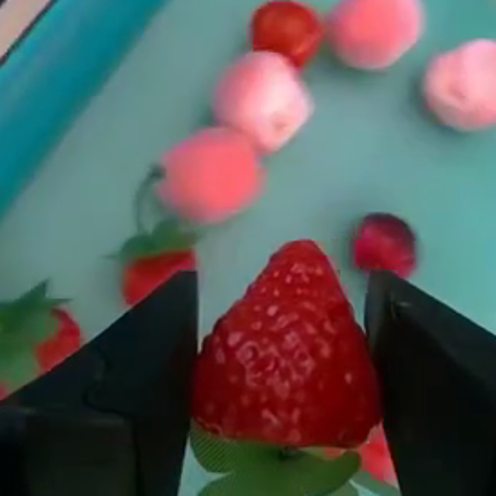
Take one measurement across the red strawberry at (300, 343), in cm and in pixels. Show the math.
True size ≈ 2.4 cm
Endpoints: (205, 340), (366, 346)
Apparent size = sqrt((366 - 205)^2 + (346 - 340)^2) = 161 px
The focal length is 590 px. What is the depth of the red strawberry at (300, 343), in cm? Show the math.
Distance from the camera = focal length * true size / apparent size = 590 * 2.4 / 161 = 8.8 cm
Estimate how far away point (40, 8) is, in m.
0.191
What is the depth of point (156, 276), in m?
0.173
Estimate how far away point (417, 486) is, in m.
0.080
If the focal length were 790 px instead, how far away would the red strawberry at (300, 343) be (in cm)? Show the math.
Distance from the camera = focal length * true size / apparent size = 790 * 2.4 / 161 = 11.8 cm
